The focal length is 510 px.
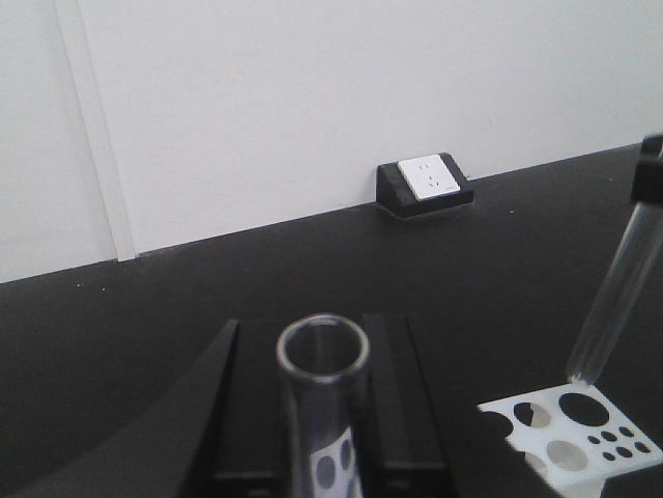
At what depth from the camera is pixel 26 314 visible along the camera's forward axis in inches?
25.13

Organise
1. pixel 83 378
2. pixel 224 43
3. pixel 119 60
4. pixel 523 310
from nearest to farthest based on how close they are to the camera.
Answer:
pixel 83 378 → pixel 523 310 → pixel 119 60 → pixel 224 43

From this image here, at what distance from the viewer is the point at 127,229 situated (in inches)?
29.51

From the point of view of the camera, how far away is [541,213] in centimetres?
84.5

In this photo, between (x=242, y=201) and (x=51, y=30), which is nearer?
(x=51, y=30)

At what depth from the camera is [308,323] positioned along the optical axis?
0.097m

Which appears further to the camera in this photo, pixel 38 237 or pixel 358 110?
pixel 358 110

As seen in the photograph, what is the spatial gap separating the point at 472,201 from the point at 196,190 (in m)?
0.470

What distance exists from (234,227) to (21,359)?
35.4cm

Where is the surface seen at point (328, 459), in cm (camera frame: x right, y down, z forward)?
(0.1, 4.1, 9.2)

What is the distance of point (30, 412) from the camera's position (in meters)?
0.491

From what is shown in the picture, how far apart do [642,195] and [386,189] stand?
1.983 feet

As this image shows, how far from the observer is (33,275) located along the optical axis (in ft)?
2.372

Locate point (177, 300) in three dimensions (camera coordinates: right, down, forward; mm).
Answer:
(-183, 94, 654)

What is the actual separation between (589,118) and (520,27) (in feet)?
0.945

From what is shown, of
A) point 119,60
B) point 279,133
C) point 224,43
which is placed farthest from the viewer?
point 279,133

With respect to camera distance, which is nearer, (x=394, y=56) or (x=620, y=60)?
(x=394, y=56)

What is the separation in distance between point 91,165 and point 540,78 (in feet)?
2.607

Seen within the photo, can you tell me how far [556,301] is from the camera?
24.50 inches

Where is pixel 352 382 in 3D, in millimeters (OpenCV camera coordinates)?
(5, 26, 87)

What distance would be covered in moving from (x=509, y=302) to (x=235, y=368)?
58.2cm

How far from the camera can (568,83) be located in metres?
0.999

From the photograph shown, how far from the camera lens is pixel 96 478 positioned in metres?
0.065
